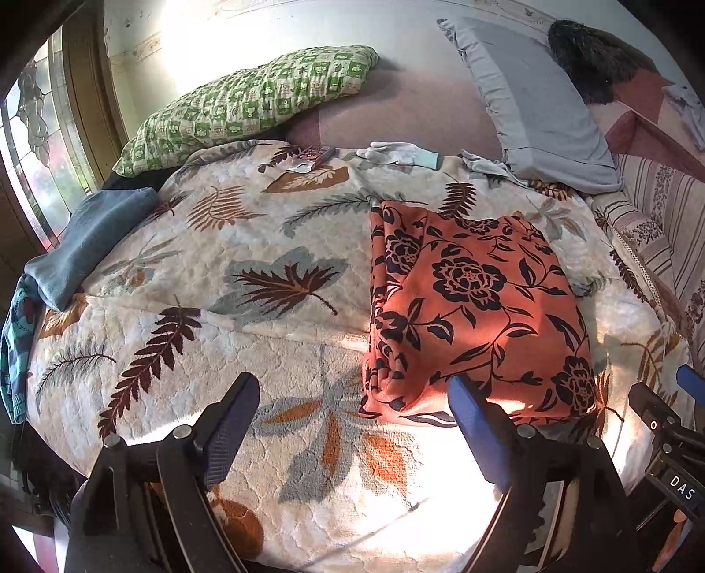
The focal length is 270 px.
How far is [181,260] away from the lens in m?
0.330

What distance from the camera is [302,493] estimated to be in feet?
0.547

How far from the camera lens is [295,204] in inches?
16.19

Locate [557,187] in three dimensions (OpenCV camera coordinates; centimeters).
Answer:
(46.9, -26.2, 44.1)

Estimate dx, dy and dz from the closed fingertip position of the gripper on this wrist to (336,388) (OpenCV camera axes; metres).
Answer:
(-0.012, 0.038, 0.093)

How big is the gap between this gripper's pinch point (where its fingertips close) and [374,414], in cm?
7.9

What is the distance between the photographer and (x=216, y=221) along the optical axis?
1.268 feet

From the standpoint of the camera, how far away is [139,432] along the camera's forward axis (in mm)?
177

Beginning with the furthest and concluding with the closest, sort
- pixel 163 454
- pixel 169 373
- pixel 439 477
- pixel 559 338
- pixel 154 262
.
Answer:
pixel 154 262, pixel 169 373, pixel 559 338, pixel 439 477, pixel 163 454

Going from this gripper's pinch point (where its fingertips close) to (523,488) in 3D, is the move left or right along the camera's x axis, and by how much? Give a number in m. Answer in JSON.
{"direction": "right", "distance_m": 0.044}

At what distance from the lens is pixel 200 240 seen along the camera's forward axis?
356mm

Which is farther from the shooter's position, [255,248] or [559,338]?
[255,248]

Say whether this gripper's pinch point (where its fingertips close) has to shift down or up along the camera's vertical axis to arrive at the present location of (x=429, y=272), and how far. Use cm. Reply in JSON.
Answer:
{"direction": "up", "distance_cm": 6.3}

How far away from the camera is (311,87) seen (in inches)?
17.13

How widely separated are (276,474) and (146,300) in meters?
0.252

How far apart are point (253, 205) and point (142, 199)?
282mm

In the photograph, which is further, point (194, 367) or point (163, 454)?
point (194, 367)

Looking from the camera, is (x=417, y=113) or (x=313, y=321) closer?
(x=313, y=321)

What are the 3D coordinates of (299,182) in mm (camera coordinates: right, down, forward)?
(-95, -222, 458)

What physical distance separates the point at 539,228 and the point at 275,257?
43.9cm

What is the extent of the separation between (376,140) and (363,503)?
0.643m

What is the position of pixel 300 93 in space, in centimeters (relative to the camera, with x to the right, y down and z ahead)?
(-10.9, -44.6, 44.1)

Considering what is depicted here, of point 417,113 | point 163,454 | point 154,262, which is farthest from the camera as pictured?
point 417,113

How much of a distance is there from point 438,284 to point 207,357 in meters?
0.231

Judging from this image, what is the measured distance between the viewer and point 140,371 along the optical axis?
216mm

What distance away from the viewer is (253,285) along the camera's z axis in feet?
0.997

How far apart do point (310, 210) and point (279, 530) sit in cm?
40.6
